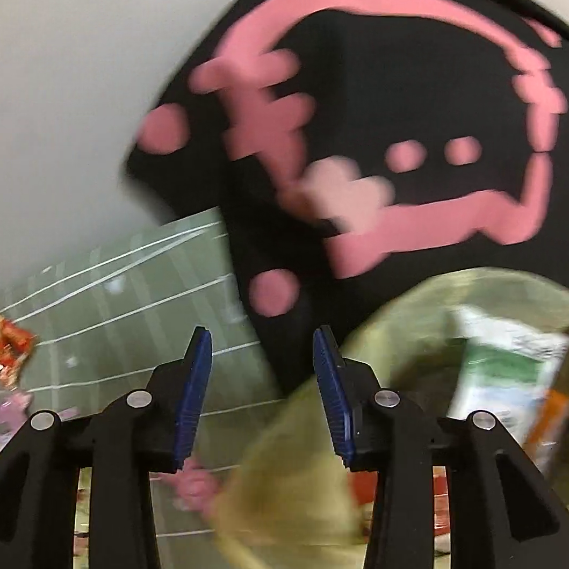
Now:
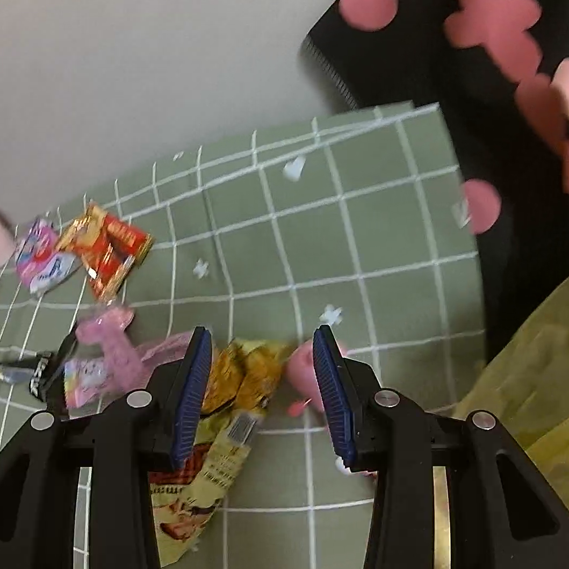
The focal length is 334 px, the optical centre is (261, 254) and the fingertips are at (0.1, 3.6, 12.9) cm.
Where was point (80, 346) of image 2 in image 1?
out of view
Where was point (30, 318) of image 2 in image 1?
out of view
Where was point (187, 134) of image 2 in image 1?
[53, 249]
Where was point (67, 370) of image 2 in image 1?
out of view
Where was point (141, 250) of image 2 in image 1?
[30, 347]
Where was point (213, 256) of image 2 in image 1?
[79, 350]
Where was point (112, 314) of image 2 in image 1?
[16, 397]
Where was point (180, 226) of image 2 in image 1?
[54, 327]
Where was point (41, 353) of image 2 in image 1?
out of view
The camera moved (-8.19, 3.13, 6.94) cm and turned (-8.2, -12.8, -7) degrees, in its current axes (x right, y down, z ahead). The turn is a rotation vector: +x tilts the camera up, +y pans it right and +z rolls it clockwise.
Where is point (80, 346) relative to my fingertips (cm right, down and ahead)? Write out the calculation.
In image 1: out of view, so can't triangulate
Depth by eye ≈ 23.4 cm
Right of the camera ≈ -14.6 cm
Down from the camera ≈ 7.4 cm
From the fingertips = (right, down, depth) - fingertips = (-14.6, 7.4, 23.4) - (0.1, 3.6, 12.9) = (-14.7, 3.8, 10.5) cm
Between the fingers? no
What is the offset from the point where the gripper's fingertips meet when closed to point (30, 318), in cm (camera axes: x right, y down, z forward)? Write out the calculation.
In image 1: out of view, so can't triangulate
Depth by eye ≈ 25.4 cm
Right of the camera ≈ -21.6 cm
Down from the camera ≈ 6.0 cm
From the fingertips = (right, down, depth) - fingertips = (-21.6, 6.0, 25.4) - (0.1, 3.6, 12.9) = (-21.7, 2.4, 12.5) cm
Between the fingers? no
